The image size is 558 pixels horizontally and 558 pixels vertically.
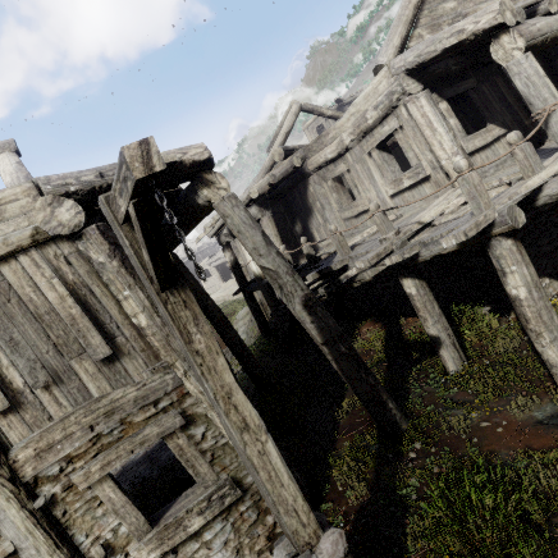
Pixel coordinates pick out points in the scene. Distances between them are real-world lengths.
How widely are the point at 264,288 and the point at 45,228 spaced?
31.2 ft

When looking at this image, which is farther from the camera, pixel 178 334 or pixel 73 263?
pixel 73 263

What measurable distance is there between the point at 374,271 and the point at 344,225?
548 cm

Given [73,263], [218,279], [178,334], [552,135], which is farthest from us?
[218,279]

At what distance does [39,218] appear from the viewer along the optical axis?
16.6ft

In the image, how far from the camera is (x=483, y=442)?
5.78 m

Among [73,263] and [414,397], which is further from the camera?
[414,397]

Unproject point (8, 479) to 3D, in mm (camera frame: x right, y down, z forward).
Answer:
(-3007, 2211, 4499)

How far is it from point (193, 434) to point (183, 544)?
1.29 metres

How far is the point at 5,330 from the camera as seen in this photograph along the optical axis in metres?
4.81

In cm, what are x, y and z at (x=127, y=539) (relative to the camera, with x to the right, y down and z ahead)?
(-182, 311, 492)

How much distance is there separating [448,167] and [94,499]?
27.0 ft

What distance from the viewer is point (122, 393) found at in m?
5.15

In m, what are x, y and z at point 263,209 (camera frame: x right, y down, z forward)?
(-0.50, -2.11, 12.19)

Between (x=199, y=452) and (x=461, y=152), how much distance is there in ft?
24.0

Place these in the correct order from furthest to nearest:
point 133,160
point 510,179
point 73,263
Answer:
point 510,179, point 73,263, point 133,160

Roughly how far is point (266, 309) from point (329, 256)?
11.7m

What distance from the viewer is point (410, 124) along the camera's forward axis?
8817mm

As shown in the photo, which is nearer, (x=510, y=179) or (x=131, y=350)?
(x=131, y=350)

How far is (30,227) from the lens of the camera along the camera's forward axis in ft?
16.5

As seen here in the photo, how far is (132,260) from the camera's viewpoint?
3483 millimetres

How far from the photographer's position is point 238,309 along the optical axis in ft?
101

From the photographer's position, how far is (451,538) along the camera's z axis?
4.25m
